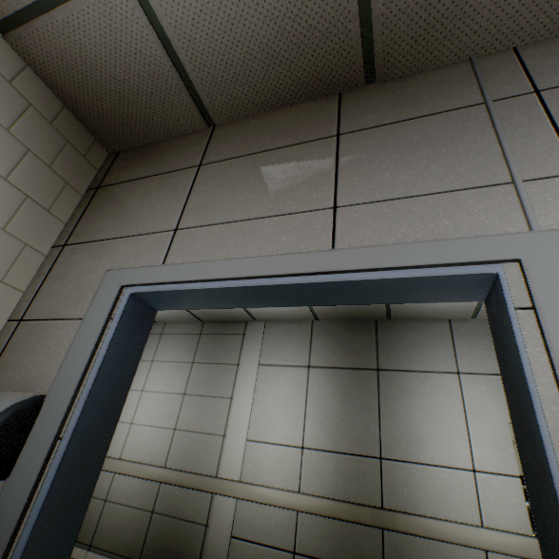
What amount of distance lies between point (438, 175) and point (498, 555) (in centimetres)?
362

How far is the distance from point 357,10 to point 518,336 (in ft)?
5.01

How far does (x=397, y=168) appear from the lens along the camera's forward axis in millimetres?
1287

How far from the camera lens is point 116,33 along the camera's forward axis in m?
1.61

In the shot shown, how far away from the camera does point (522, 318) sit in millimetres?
849

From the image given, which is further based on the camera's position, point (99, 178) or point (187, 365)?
point (187, 365)

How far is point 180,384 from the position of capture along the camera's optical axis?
15.6 feet

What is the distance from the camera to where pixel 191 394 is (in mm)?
4615

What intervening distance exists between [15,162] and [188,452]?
3918 mm

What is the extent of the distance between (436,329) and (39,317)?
4.09 m

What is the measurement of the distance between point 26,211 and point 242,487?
366cm

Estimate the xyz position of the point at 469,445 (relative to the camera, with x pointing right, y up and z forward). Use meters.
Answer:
(2.04, -1.78, 3.25)

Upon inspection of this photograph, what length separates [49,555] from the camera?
1.04m

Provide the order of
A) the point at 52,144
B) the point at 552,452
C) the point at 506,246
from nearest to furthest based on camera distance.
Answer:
the point at 552,452 < the point at 506,246 < the point at 52,144

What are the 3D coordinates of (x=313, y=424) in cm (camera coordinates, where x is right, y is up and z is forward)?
(43, -184, 385)

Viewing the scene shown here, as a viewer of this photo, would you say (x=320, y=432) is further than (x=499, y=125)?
Yes

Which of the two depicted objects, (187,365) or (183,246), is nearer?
(183,246)

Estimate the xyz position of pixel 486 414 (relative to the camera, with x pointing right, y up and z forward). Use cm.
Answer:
(228, -149, 334)

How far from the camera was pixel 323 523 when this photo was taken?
3.31 m

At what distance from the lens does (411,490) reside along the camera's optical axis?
3219mm

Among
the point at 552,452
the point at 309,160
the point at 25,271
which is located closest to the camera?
the point at 552,452

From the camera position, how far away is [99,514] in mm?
4131

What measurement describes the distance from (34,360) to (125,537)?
12.9 feet
